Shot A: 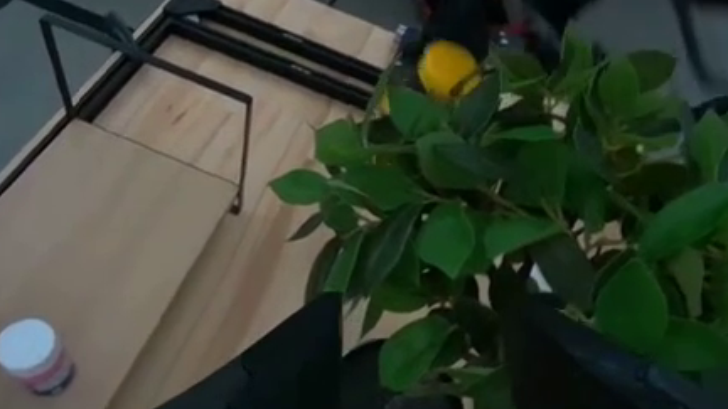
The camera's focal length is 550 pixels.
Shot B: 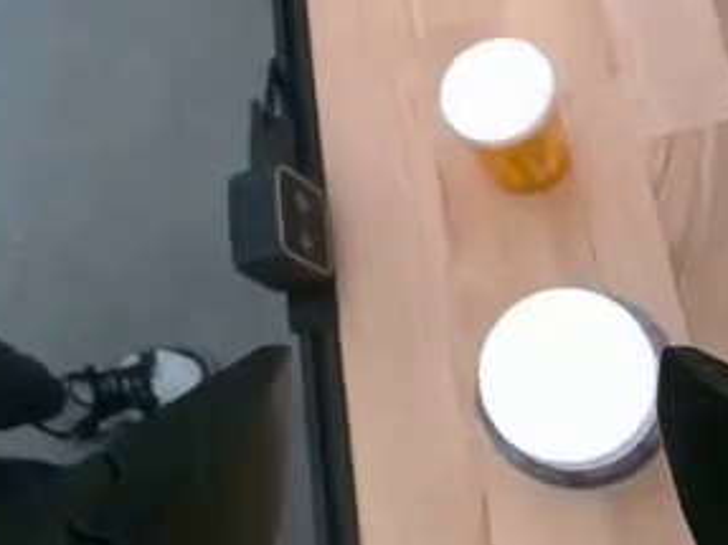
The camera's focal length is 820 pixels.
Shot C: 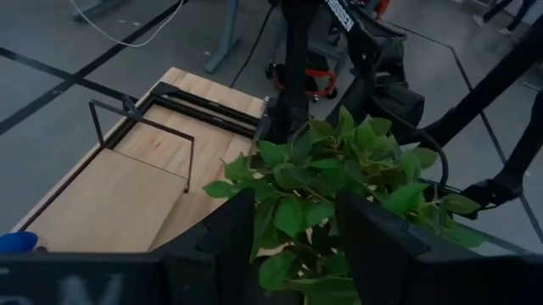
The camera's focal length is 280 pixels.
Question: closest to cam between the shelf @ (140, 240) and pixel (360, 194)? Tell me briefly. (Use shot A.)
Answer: Pixel (360, 194), by the look of it.

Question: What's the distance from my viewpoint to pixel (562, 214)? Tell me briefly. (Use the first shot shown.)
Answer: 226 millimetres, roughly.

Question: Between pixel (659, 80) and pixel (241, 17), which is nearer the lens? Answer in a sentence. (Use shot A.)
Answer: Pixel (659, 80) is nearer.

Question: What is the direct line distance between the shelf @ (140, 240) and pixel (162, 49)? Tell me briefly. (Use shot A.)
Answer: Somewhere around 328 millimetres.

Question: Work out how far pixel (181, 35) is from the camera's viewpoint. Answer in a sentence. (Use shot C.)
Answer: Pixel (181, 35) sits about 2580 millimetres away.

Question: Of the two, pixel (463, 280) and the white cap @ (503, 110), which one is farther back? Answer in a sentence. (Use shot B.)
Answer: I'd go with pixel (463, 280).

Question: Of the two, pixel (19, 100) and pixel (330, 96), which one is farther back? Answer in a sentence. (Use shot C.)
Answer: I think pixel (330, 96).

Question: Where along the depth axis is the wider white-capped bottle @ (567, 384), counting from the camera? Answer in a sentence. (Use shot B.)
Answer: That's 229 millimetres.

